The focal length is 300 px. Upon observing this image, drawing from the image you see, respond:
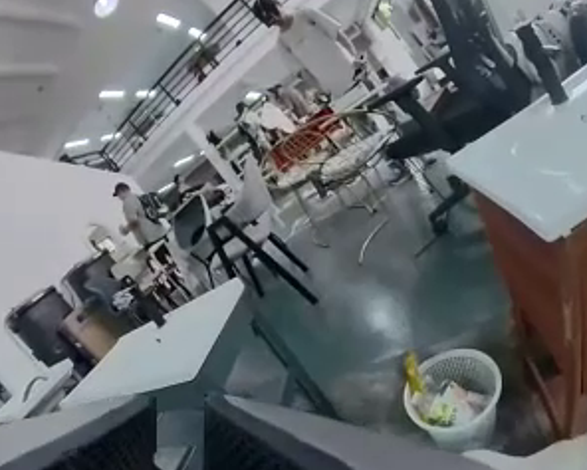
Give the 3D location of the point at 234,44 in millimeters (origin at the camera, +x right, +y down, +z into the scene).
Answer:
(-1023, -4170, 6017)

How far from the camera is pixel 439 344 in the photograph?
3.200 ft

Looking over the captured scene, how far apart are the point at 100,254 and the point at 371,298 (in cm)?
299.5

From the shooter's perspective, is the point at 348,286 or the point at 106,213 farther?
the point at 106,213

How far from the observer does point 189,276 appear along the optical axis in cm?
239.6

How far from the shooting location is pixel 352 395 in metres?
1.115

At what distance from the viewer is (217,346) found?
725 mm

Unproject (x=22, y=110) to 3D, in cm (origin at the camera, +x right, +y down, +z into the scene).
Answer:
(-570.5, -299.1, 464.4)

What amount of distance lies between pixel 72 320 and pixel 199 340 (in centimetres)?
230.2

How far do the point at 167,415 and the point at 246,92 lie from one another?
22.310ft

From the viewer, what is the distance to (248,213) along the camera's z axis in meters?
1.531

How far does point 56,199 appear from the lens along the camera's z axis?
11.198 ft

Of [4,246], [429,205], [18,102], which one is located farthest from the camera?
[18,102]

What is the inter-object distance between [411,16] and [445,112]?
5.394 m

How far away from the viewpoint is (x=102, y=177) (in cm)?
468.6

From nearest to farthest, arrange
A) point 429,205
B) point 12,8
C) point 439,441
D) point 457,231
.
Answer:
point 439,441
point 457,231
point 429,205
point 12,8

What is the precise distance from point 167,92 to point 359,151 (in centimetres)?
667.5

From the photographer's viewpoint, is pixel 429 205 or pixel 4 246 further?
pixel 4 246

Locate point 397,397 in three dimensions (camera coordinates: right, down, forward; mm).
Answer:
(417, 586, 1089)

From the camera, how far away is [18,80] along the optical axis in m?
4.046

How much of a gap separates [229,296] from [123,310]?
205.6cm

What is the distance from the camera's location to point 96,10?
14.339 feet
